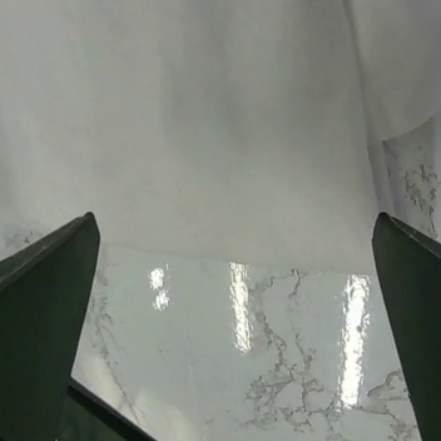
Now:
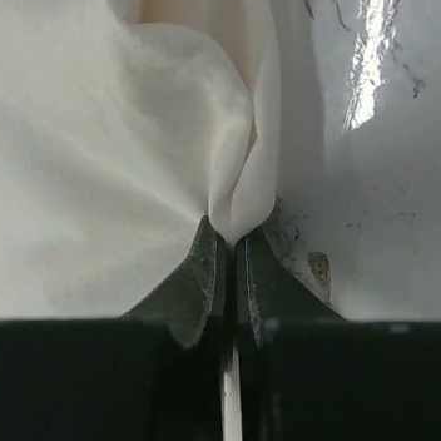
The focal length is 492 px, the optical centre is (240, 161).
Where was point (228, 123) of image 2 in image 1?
out of view
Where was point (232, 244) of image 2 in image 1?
on the gripper
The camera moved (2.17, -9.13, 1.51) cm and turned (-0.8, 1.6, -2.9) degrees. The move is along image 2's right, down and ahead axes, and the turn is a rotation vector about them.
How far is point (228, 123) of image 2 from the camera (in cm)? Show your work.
Same point in image 1: out of view, so can't triangulate
Depth by eye ≈ 12.8 cm
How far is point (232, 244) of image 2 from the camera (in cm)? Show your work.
Same point in image 1: it moves with the camera, so can't triangulate
Depth by eye ≈ 11.9 cm
